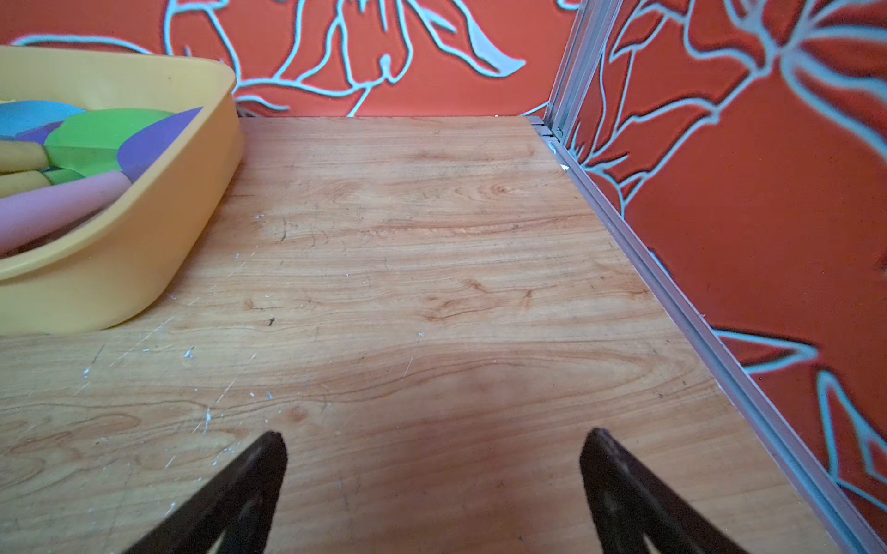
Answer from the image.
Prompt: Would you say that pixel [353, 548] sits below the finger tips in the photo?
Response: Yes

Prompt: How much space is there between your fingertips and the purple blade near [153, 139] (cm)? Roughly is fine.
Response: 31 centimetres

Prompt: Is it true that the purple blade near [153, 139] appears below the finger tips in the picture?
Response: No

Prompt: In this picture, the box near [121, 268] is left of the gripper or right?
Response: Left

